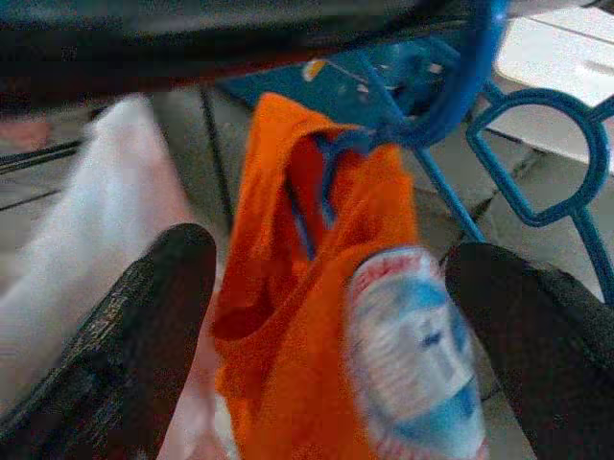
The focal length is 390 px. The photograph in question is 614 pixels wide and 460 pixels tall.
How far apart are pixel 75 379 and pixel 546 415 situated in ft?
0.257

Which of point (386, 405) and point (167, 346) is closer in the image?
point (167, 346)

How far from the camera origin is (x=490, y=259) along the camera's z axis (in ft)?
0.300

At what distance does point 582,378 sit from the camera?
0.204 ft

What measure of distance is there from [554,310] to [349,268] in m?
0.084

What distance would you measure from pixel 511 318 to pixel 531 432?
21 mm

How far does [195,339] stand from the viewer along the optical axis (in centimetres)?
9.1

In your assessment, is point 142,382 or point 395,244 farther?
point 395,244

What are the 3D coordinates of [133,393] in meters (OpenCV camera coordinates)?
(-0.028, 0.026, 0.061)

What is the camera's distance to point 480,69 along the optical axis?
92 mm

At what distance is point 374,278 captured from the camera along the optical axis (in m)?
0.139

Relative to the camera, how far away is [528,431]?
0.243ft

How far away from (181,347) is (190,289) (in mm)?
12

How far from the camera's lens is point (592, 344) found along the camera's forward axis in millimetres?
62

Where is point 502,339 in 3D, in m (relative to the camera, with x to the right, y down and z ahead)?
(0.041, 0.024, 0.082)

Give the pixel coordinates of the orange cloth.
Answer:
[287,288]

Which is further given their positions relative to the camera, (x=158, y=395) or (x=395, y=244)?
(x=395, y=244)

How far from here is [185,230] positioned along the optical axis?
93mm
